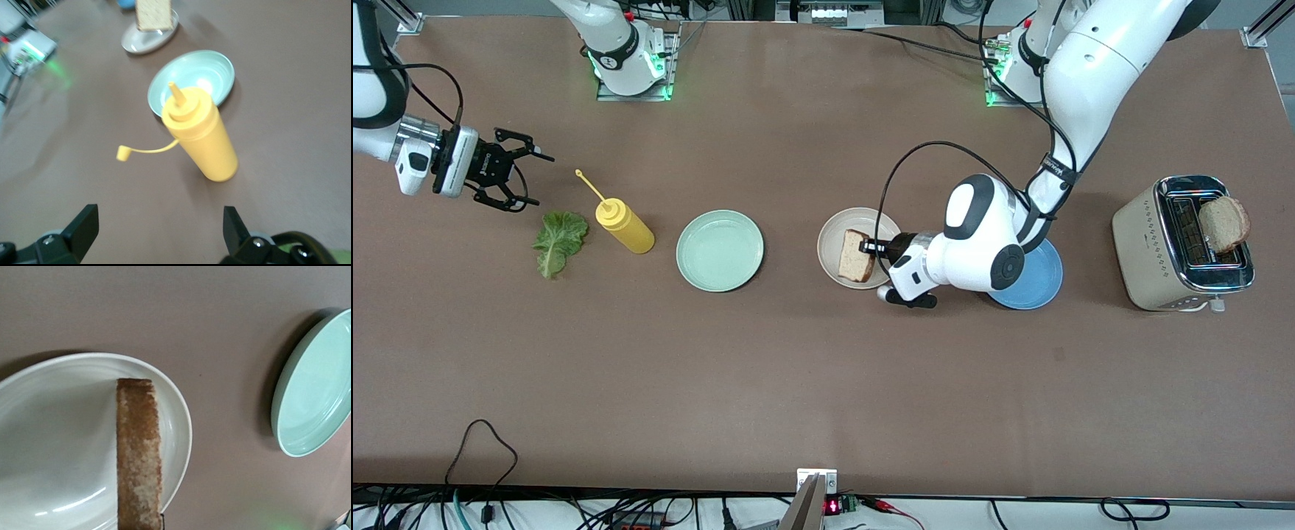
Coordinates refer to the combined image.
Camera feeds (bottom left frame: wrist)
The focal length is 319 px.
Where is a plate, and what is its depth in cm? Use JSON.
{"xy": [22, 474], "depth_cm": 22.7}
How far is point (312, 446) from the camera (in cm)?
44.7
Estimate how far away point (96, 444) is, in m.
0.26
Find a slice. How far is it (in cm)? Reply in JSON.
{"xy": [138, 474], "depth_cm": 12.2}
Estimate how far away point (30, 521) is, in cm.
24.4
